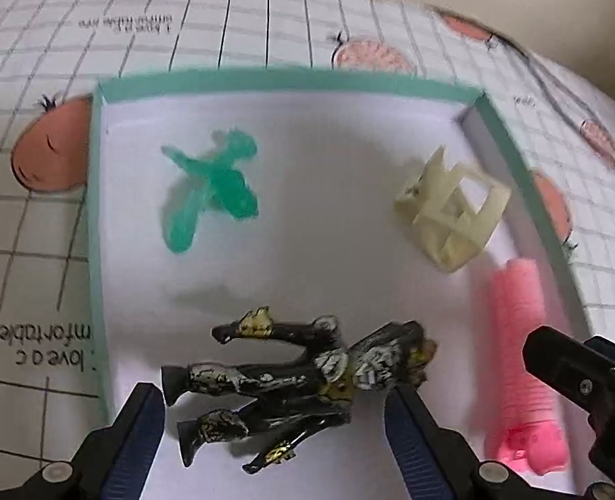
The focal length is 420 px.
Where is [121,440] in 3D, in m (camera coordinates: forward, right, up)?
(0.075, -0.039, -0.040)

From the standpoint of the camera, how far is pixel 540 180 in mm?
270

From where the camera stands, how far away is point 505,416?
17.0cm

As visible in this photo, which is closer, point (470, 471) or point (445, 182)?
point (470, 471)

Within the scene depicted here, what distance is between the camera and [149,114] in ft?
0.639

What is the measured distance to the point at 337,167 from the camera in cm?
21.5

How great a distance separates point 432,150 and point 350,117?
2.14 inches

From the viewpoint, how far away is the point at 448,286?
203 millimetres

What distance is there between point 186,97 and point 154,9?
4.61 inches

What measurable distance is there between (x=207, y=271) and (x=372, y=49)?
20.9 centimetres

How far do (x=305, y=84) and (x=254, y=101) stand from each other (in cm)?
2.9

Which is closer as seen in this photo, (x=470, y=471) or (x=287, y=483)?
(x=470, y=471)

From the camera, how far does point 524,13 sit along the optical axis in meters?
0.384

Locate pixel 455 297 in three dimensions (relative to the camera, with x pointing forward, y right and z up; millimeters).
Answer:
(202, 76, -23)

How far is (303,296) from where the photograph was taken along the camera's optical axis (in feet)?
0.592

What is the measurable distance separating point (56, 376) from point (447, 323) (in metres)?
0.180

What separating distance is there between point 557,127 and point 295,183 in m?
0.268

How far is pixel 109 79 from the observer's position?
0.169 metres

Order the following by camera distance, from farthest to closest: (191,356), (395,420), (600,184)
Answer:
(600,184), (191,356), (395,420)

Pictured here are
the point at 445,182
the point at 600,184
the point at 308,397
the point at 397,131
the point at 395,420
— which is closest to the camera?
the point at 395,420

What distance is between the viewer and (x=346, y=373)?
139 mm

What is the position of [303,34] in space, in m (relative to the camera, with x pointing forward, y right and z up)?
(0.267, 0.000, 0.154)

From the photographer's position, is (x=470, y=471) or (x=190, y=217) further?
(x=190, y=217)
